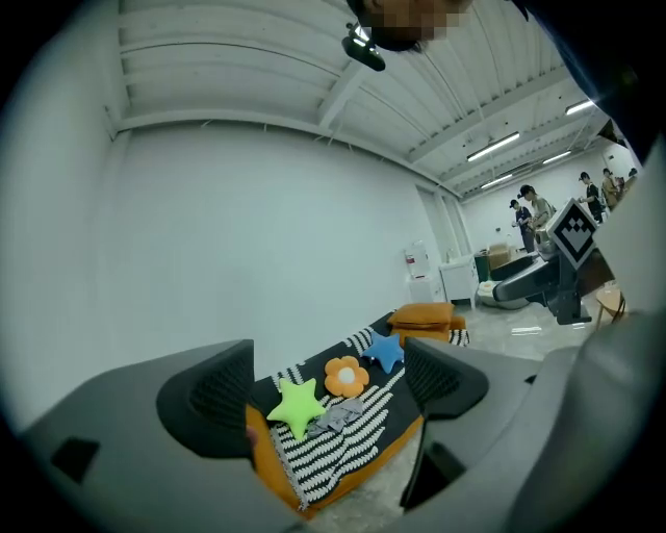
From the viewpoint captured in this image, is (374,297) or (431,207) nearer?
(374,297)

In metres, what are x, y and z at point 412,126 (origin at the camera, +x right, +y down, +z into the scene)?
(1.240, -2.066, 1.757)

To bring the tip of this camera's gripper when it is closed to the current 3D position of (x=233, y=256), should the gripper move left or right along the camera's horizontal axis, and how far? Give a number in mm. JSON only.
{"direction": "left", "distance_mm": 669}

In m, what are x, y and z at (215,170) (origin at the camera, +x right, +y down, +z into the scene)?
(-0.948, -0.778, 1.025)

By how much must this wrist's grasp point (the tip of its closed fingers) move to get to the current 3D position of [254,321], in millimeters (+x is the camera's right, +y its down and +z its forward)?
(-512, 331, 847)

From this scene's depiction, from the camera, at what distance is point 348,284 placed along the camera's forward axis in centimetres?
138.6

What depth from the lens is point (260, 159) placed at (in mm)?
1244

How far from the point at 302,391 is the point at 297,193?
155.3cm

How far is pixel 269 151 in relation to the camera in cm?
130.8

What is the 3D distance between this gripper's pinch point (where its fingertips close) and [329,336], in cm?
119.4

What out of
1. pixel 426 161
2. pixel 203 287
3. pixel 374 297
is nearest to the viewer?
pixel 203 287

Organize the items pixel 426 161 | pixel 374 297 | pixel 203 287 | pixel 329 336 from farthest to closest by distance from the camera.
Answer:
pixel 426 161, pixel 374 297, pixel 329 336, pixel 203 287

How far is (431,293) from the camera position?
166.6cm

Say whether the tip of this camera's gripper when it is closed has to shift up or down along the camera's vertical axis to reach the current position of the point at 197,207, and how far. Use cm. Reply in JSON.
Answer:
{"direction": "up", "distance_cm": 46.3}

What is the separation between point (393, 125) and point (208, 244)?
267.0 centimetres

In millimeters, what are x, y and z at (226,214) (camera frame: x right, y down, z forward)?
(-763, -359, 1012)

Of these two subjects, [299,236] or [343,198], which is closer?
[299,236]

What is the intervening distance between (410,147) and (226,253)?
124.43 inches

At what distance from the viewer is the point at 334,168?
5.539ft

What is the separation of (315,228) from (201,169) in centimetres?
111.9

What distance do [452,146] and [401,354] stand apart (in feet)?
11.409

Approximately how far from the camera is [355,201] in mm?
1702

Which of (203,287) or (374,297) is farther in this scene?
(374,297)

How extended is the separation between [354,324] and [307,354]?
475 mm

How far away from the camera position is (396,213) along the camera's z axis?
80.93 inches

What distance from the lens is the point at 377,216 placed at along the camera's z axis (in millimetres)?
1821

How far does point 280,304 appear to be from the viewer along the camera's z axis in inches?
42.10
